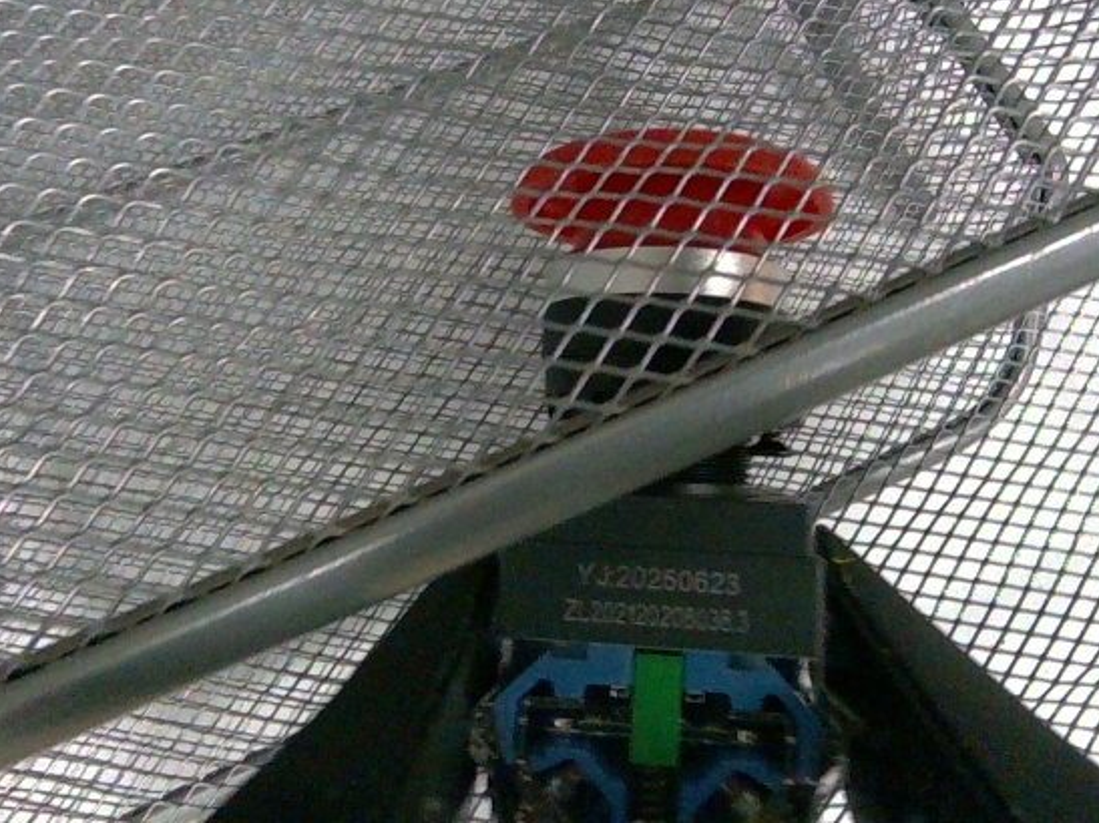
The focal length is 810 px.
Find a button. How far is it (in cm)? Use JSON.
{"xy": [672, 191], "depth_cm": 8.7}
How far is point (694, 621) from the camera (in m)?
0.074
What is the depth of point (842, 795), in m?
0.089
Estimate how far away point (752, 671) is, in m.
0.073
